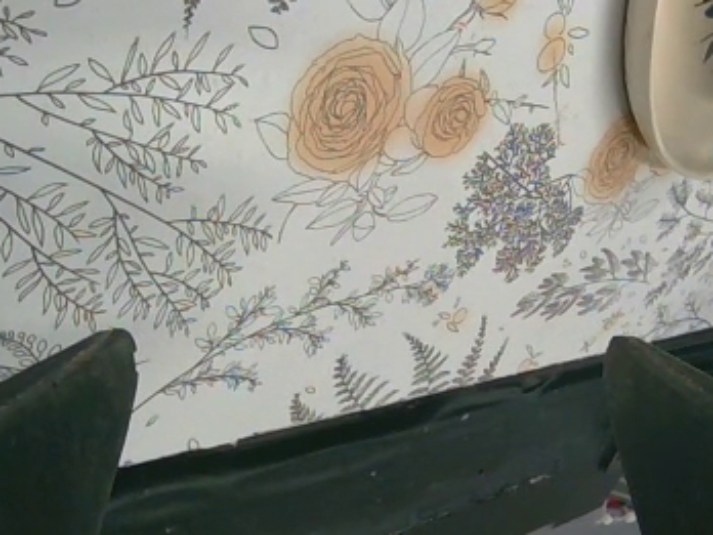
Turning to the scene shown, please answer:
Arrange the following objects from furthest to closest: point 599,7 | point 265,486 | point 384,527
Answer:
point 384,527 → point 265,486 → point 599,7

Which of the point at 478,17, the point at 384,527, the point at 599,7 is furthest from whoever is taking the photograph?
the point at 384,527

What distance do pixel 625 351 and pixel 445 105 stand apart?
11.7cm

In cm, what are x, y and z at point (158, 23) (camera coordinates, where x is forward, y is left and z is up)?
(16.6, 4.1, 5.1)

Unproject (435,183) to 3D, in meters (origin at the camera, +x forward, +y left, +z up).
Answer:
(0.252, -0.025, 0.026)

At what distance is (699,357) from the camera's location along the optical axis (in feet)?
1.68

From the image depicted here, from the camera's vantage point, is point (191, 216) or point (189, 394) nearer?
point (191, 216)

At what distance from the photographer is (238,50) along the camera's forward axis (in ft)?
0.60

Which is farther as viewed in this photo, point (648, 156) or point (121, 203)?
point (648, 156)

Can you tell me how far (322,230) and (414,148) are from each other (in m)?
0.04

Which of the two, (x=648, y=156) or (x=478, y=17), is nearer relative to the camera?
(x=478, y=17)

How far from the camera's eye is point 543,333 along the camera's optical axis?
0.36 metres

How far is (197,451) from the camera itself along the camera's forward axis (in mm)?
254

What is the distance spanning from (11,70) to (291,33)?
0.06 metres

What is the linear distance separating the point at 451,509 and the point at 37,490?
0.32 meters

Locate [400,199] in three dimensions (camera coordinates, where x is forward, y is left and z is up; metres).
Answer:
(0.245, -0.014, 0.021)

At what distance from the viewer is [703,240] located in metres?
0.42

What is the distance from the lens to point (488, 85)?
0.24m

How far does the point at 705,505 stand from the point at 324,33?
13.7 centimetres

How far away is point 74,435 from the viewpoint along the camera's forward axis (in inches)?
4.81

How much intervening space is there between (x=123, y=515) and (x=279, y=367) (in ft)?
0.21

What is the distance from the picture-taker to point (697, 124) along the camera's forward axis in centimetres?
31.7

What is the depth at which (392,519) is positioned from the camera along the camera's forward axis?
14.29 inches
